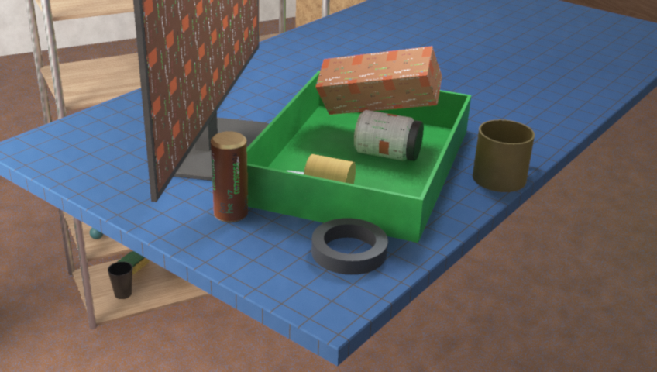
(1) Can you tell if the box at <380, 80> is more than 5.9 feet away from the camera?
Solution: no
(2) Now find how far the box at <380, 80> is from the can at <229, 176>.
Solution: 1 foot
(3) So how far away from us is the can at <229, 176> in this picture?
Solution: 4 feet
